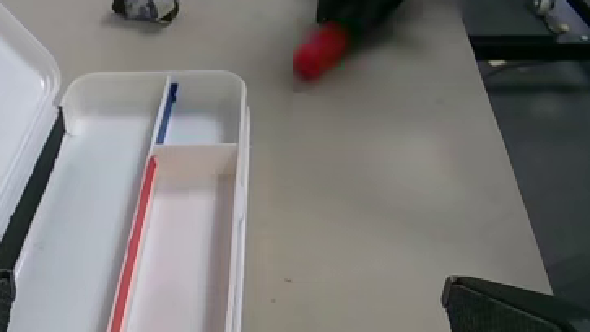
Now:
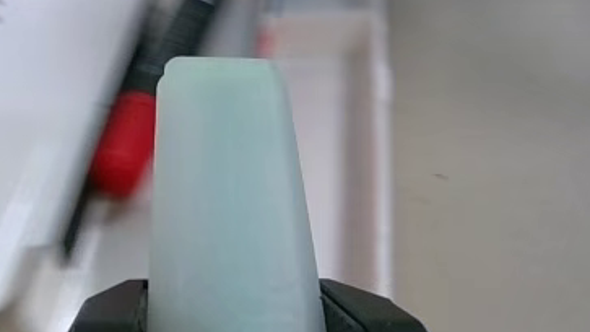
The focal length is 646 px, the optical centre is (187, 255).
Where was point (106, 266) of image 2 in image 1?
out of view
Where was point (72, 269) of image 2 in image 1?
out of view
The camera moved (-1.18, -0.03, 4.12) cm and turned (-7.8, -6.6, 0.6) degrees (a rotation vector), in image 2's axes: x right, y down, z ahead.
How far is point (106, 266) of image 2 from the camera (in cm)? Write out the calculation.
Match in image 1: out of view, so can't triangulate
Estimated depth: about 18.2 cm
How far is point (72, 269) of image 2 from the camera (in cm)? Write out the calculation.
Match in image 1: out of view, so can't triangulate
Estimated depth: about 17.4 cm
